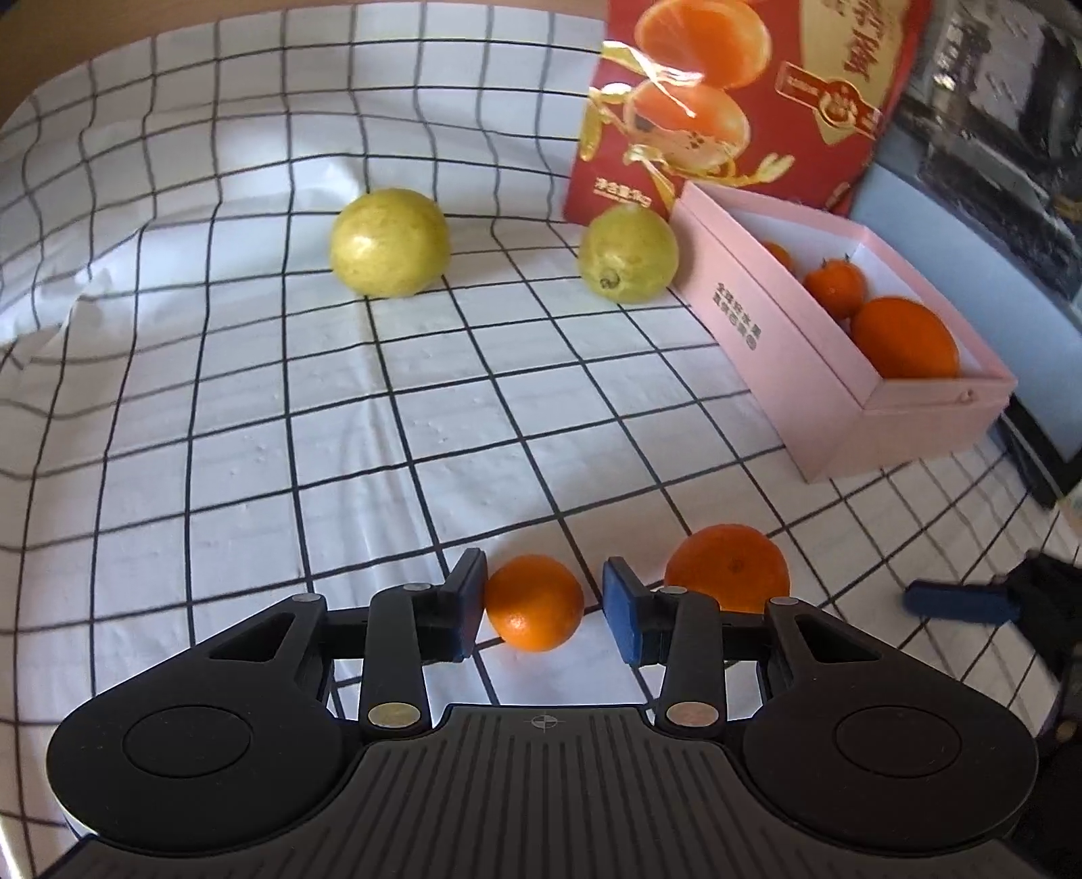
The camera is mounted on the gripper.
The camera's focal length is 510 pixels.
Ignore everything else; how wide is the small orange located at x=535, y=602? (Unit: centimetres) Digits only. 3
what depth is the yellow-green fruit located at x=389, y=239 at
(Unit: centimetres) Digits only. 23
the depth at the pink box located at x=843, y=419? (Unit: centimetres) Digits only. 19
